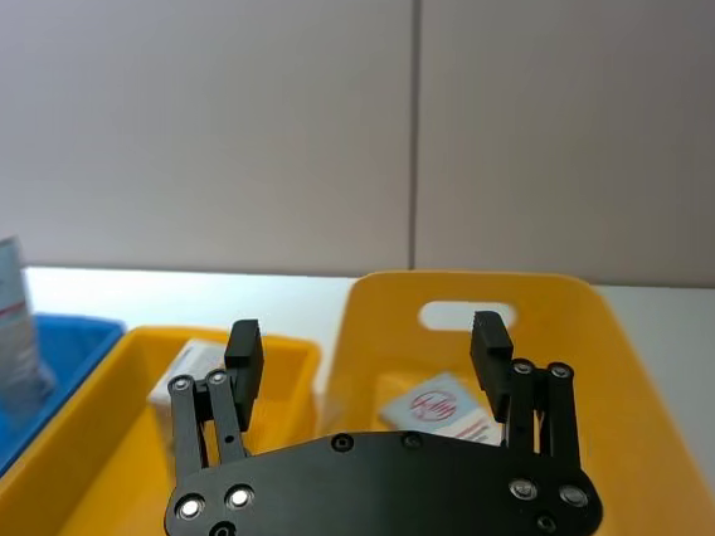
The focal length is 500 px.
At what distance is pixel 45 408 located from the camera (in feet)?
1.163

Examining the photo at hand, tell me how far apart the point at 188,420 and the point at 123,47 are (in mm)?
482

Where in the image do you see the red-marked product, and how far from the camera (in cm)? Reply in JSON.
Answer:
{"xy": [438, 405], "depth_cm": 41.2}

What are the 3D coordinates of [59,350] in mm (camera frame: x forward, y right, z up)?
(447, -274, -76)

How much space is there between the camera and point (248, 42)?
47.5 centimetres

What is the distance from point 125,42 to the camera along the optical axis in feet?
1.612

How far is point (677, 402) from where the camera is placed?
16.70 inches

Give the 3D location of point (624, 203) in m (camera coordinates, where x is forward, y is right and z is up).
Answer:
(0.525, 0.283, 0.069)

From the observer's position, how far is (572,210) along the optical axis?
0.537 meters

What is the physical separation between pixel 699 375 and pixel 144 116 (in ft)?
1.993

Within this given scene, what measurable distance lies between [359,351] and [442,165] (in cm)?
22.8

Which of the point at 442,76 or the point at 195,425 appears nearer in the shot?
the point at 195,425

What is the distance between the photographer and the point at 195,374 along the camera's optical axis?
318 mm

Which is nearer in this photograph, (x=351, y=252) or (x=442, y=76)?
(x=442, y=76)

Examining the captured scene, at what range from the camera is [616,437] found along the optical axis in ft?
1.097

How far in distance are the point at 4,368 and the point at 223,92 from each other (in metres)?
0.320

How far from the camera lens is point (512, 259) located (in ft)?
1.912

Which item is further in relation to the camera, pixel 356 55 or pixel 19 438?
pixel 356 55
